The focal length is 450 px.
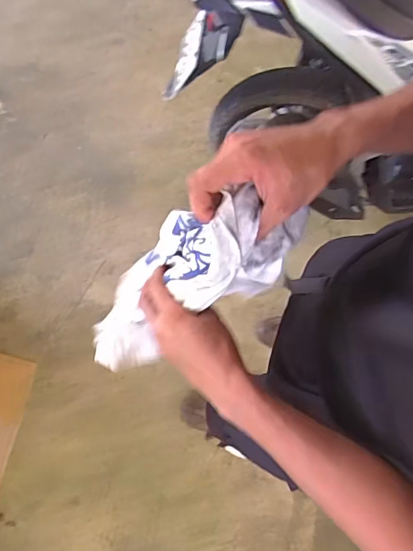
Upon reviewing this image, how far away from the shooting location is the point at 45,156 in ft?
5.330

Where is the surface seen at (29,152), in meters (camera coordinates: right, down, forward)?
(-0.639, -0.443, 1.614)

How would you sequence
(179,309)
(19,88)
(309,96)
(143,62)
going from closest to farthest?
(179,309), (309,96), (19,88), (143,62)

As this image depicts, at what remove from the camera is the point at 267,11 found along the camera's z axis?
1090 millimetres

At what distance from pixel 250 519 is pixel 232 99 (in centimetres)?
127.2

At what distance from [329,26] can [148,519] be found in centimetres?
141.9

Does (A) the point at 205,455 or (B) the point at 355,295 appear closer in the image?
(B) the point at 355,295

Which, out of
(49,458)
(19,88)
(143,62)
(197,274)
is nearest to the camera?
(197,274)

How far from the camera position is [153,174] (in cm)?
168.0

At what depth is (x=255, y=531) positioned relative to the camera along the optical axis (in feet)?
4.719

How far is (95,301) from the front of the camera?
1.575 meters

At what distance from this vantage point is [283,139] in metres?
0.398

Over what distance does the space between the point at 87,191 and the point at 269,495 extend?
3.922ft

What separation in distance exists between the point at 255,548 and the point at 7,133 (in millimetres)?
1618

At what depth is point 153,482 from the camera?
4.710ft

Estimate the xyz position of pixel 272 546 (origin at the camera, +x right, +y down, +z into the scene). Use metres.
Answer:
(0.203, 0.844, 1.433)

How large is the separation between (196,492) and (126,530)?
0.783 feet

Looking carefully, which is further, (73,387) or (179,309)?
(73,387)

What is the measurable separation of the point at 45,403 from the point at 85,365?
0.167 metres

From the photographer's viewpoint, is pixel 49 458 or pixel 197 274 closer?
pixel 197 274

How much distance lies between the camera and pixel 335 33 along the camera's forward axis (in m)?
0.970

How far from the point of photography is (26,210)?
1.540 meters

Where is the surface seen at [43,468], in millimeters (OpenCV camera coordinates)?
(-510, 602, 1409)
